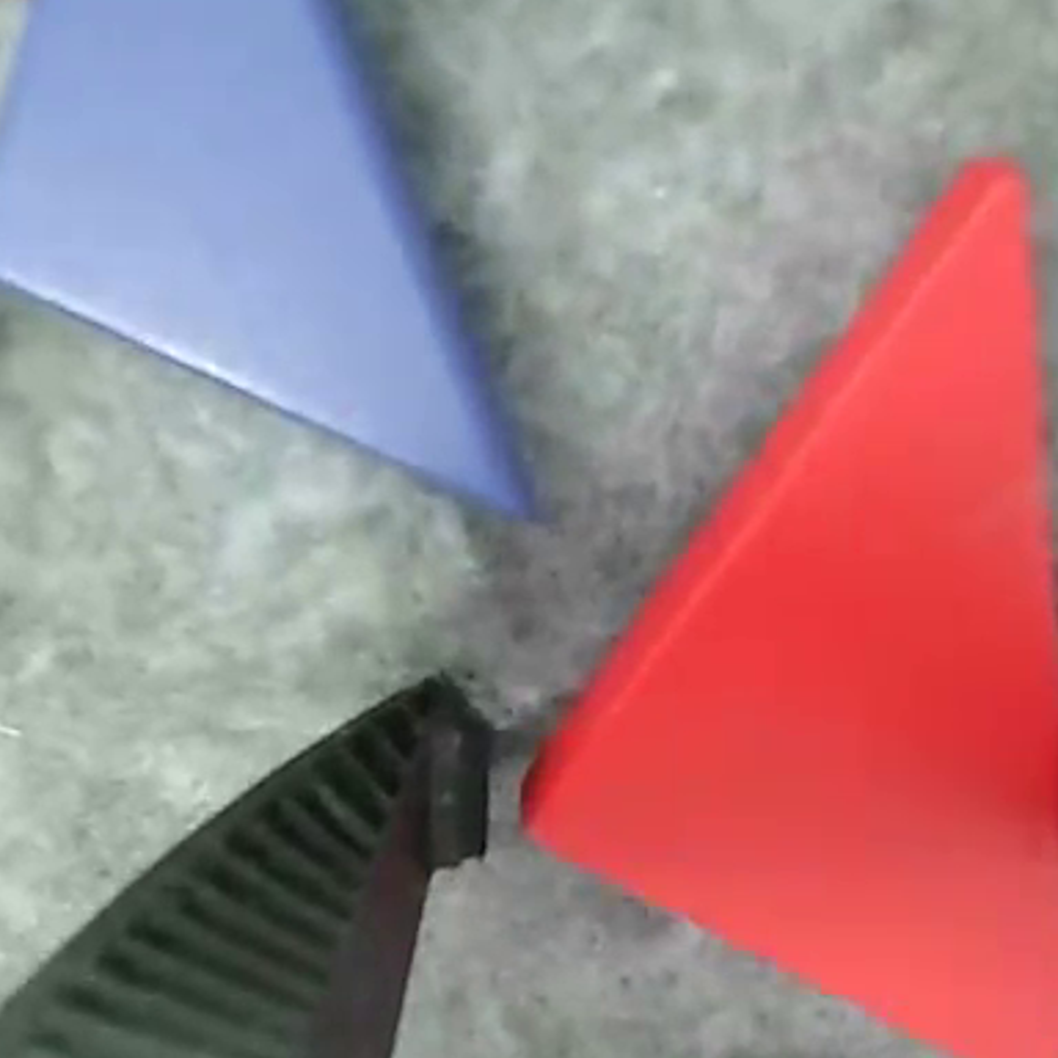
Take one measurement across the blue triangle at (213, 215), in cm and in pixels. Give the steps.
Physical span ≈ 3.0 cm
Edges: (24, 291), (388, 146)
Span in pixels = √((388 − 24)² + (291 − 146)²) = 392 px
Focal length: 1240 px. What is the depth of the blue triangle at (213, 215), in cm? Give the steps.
Distance from the camera = focal length × physical span / span in pixels = 1240 × 3.0 / 392 = 9.5 cm
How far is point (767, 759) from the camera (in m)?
0.108
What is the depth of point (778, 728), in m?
0.107
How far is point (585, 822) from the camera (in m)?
0.110
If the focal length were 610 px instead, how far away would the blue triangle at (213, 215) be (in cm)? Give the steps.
Distance from the camera = focal length × physical span / span in pixels = 610 × 3.0 / 392 = 4.7 cm
